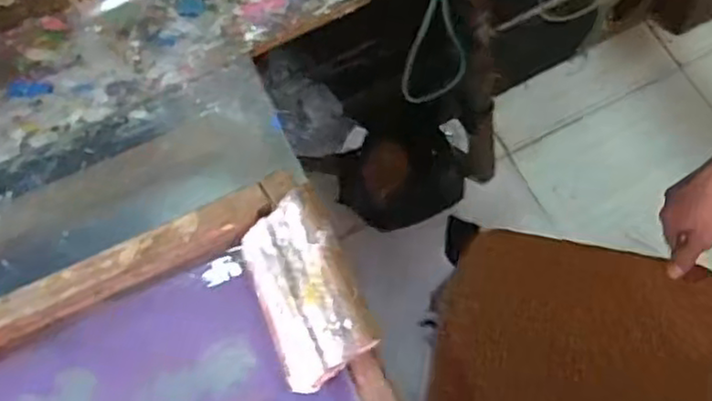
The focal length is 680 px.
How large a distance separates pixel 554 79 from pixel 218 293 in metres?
0.876

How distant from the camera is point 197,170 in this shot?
2.137 ft

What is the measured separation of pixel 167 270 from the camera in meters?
0.577

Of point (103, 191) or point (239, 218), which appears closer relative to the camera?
point (239, 218)

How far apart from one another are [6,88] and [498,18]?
67.5 centimetres

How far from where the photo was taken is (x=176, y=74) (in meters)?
0.657

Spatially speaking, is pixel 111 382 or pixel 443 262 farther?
pixel 443 262

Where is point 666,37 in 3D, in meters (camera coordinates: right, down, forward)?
(0.599, -0.312, 1.248)

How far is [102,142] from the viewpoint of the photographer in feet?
2.112

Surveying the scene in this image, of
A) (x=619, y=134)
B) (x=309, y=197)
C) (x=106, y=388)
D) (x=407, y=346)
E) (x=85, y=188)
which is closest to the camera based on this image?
(x=309, y=197)

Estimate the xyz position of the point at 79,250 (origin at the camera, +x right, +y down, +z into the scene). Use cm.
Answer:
(-24.2, 4.3, 62.9)

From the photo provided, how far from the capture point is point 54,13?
69.3 cm

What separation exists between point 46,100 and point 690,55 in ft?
3.662

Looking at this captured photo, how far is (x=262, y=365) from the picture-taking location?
1.843ft

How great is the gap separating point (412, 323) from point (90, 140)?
0.657 metres

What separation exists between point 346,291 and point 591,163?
2.874 ft

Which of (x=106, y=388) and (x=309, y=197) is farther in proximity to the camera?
(x=106, y=388)

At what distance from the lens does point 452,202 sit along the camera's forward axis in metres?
1.198

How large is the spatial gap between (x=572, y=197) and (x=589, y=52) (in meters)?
0.279

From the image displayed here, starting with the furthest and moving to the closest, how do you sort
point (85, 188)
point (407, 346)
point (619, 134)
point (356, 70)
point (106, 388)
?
point (619, 134)
point (407, 346)
point (356, 70)
point (85, 188)
point (106, 388)

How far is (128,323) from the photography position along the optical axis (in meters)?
0.575

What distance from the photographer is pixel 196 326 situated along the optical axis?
572mm

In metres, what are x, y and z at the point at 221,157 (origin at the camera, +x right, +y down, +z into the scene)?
(-0.124, -0.041, 0.651)
